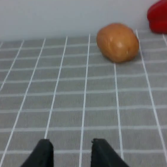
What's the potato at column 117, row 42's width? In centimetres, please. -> It's about 6.2 centimetres across.
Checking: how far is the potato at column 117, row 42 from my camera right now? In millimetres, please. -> It's about 421 millimetres away.
